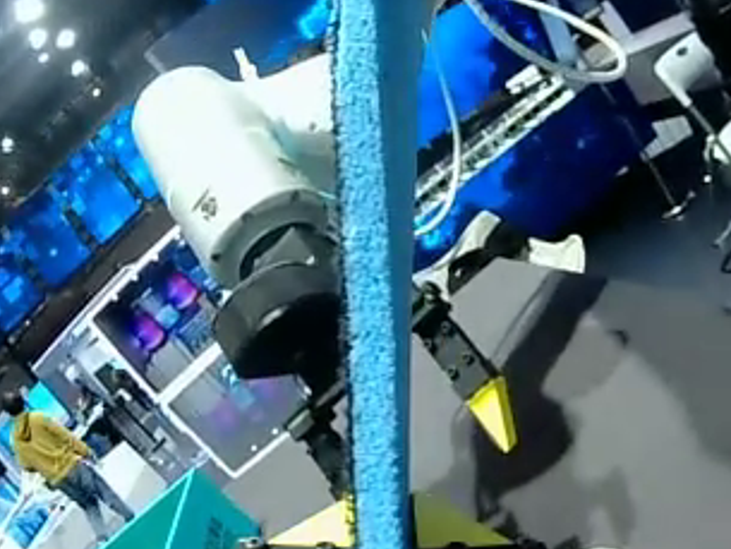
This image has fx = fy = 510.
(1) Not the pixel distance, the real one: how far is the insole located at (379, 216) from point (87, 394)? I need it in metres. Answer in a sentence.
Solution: Point (87, 394) lies at a distance from the insole located at (379, 216) of about 6.71 metres.
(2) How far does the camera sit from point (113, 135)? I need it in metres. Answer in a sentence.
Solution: From the viewpoint of this photo, point (113, 135) is 5.49 metres away.
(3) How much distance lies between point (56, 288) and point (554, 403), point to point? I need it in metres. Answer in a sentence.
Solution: The vector from point (56, 288) to point (554, 403) has a length of 6.60 metres.
